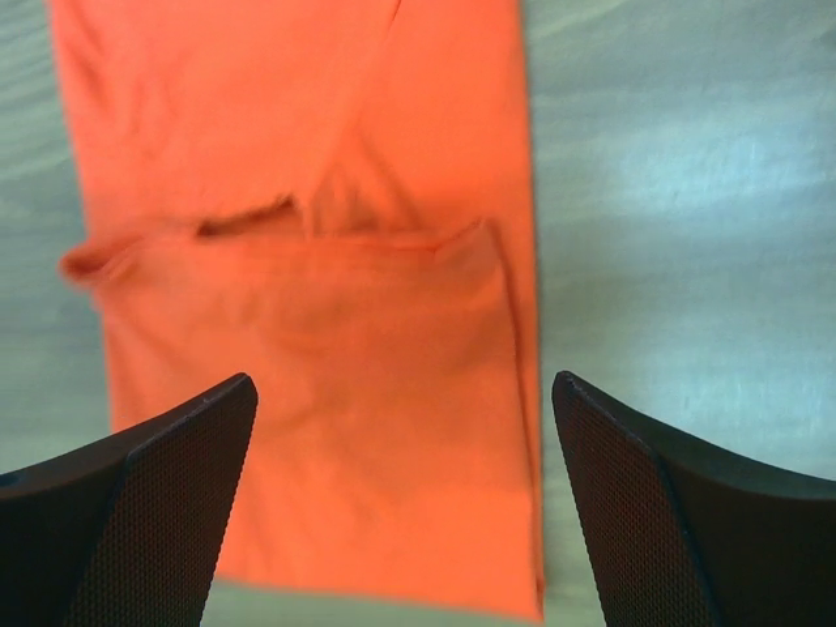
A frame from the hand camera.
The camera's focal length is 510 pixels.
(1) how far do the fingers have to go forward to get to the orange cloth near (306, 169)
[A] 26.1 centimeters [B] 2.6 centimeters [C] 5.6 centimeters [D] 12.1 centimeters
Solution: D
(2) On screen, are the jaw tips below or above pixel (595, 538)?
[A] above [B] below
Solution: A
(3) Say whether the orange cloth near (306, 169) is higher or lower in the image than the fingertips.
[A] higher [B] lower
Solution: A
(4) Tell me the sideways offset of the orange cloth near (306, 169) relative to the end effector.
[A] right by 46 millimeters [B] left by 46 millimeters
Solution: B
